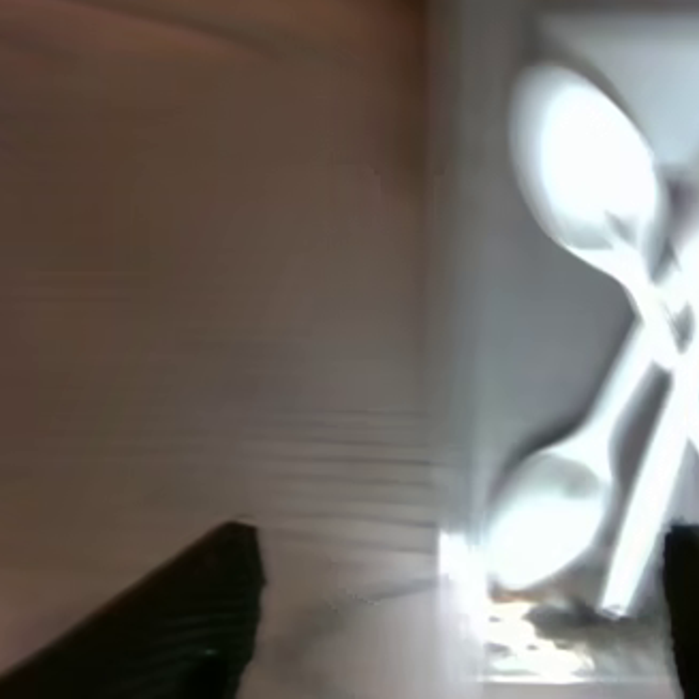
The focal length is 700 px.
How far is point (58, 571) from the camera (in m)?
0.25
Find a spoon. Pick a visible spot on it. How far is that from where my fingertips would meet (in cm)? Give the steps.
Where the fingertips would meet: at (447, 561), depth ≈ 9.5 cm
Spoon: at (593, 189), depth ≈ 22.4 cm
Ahead = object depth − fingertip depth = 22.4 − 9.5 = 12.9 cm
Right of the fingertips ≈ 4.5 cm
Down from the fingertips ≈ -7.4 cm
Straight-line distance = √(ahead² + right² + down²) = √(12.9² + 4.5² + (-7.4)²) = 15.5 cm
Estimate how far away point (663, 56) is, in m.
0.22
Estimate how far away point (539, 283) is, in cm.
23.1
